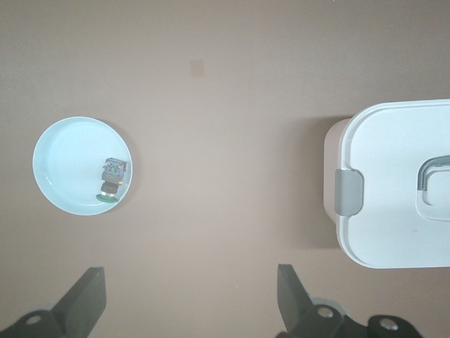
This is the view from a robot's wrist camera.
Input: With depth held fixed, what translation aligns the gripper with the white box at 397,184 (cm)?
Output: 26.4 centimeters to the right; 1.0 centimeters up
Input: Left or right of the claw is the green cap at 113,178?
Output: Left
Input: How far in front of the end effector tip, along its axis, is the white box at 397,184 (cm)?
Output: Roughly 23.3 centimeters
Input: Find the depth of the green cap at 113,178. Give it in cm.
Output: Roughly 52.3 centimeters
